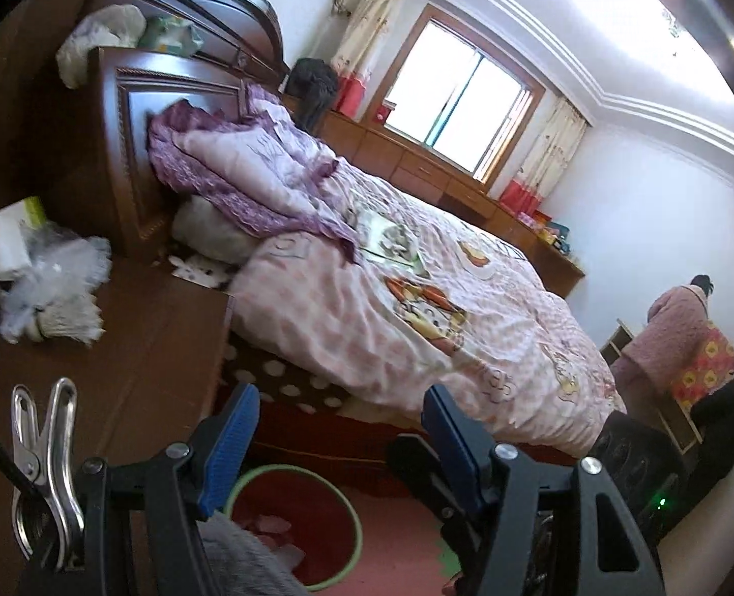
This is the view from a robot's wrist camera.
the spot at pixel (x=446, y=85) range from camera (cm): 266
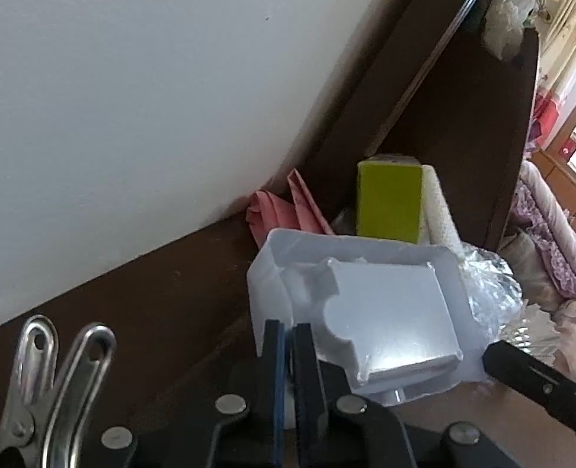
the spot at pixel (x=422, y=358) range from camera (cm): 13
